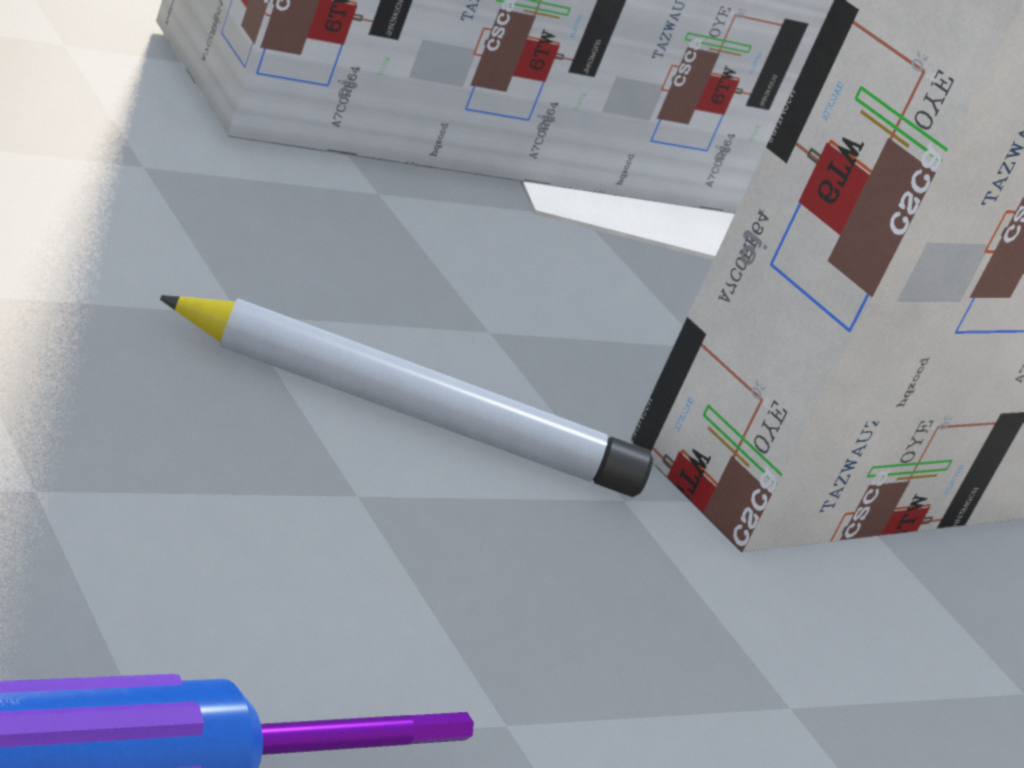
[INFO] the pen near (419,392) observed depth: 0.365m.
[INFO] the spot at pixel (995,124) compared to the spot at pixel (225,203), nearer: The spot at pixel (995,124).
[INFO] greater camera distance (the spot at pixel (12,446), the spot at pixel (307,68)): The spot at pixel (307,68).
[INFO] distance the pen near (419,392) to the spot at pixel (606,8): 0.140m.
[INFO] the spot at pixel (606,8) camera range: 0.466m.
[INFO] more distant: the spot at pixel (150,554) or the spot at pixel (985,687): The spot at pixel (985,687).
